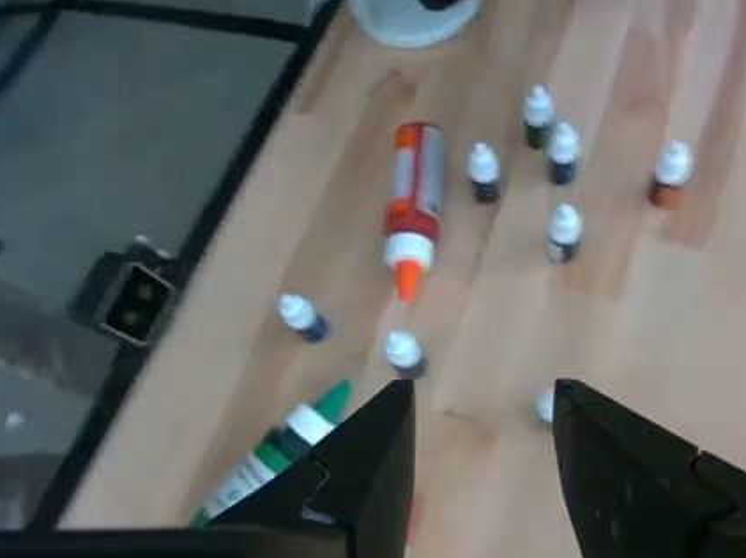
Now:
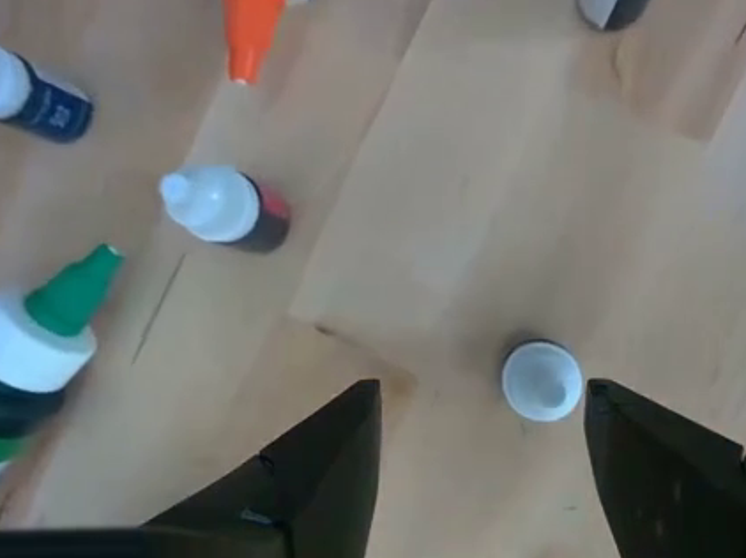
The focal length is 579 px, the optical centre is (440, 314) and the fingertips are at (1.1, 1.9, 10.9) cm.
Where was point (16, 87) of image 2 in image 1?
[311, 316]
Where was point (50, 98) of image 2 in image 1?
[319, 320]
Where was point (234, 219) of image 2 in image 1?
[411, 355]
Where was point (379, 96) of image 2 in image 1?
[463, 302]
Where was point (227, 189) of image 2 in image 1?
[411, 340]
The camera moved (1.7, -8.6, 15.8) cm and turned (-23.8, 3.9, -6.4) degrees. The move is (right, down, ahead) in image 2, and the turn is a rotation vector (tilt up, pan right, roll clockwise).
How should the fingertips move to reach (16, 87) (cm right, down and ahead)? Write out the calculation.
Match in image 1: (311, 316)
Lens distortion: small
Corrected for the turn = (311, 316) rotated by (23.8, -3.9, 6.4) degrees = (269, 40)
Parallax in x = 269 − 16 = 253 px
Pixels from centre = 269 − 440 = -171 px
Depth = (focal length × move right − pixels from centre × move ahead) ÷ parallax = (579 × 1.7 − (-171) × 15.8) ÷ 253 = (984.3 − (-2701.8)) ÷ 253 = 3686.1 ÷ 253 = 14.6 cm
Right of the camera ≈ -10.9 cm
Down from the camera ≈ -5.8 cm
Offset = (right, down, depth) − fingertips = (-10.9, -5.8, 14.6) − (1.1, 1.9, 10.9) = (-12.0, -7.7, 3.7) cm
If I closed now, would that point be between the fingertips? no
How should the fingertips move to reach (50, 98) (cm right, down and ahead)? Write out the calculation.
Match in image 1: (319, 320)
Lens distortion: small
Corrected for the turn = (319, 320) rotated by (23.8, -3.9, 6.4) degrees = (278, 46)
Parallax in x = 278 − 50 = 228 px
Pixels from centre = 278 − 440 = -162 px
Depth = (focal length × move right − pixels from centre × move ahead) ÷ parallax = (579 × 1.7 − (-162) × 15.8) ÷ 228 = (984.3 − (-2559.6)) ÷ 228 = 3543.9 ÷ 228 = 15.5 cm
Right of the camera ≈ -10.6 cm
Down from the camera ≈ -5.9 cm
Offset = (right, down, depth) − fingertips = (-10.6, -5.9, 15.5) − (1.1, 1.9, 10.9) = (-11.7, -7.8, 4.6) cm
If I closed now, would that point be between the fingertips? no
